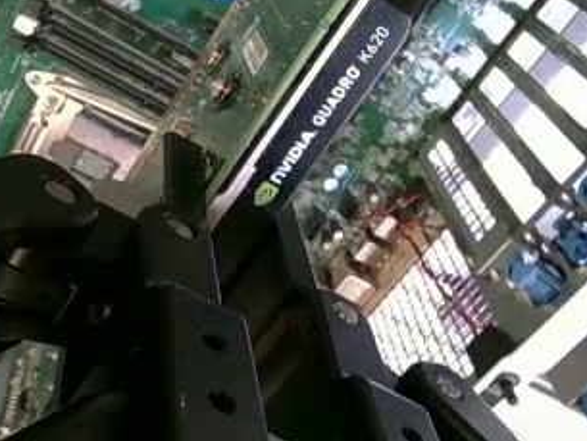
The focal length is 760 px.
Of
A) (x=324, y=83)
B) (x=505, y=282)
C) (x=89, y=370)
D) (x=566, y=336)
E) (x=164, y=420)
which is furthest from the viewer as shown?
(x=505, y=282)

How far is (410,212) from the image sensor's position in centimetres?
41.2

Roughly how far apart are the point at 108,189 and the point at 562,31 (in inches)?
10.90

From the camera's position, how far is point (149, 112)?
381 mm

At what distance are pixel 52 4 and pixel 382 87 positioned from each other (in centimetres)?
16.6

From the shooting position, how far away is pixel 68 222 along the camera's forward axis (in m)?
0.103

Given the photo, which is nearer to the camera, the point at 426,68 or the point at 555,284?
the point at 555,284

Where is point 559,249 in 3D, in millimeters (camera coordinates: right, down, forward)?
(102, 11, 313)

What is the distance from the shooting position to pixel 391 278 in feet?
1.346

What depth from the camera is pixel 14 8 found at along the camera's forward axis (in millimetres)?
347

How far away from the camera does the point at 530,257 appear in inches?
12.31

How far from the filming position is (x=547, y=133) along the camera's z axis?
328mm

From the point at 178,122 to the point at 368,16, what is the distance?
0.200 ft

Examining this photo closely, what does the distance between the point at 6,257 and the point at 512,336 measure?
0.236 meters

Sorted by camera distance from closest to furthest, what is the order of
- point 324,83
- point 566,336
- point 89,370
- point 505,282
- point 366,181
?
point 89,370
point 324,83
point 566,336
point 505,282
point 366,181

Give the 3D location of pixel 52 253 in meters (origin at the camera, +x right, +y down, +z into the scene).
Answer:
(-0.034, 0.005, 0.103)

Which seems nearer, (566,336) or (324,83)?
(324,83)

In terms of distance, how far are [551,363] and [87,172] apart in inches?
9.47

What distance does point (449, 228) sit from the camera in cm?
35.3

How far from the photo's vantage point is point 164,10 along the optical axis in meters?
0.357

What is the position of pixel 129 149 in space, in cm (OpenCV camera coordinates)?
(-8.5, -3.7, 38.9)

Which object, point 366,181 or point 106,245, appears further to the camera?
point 366,181
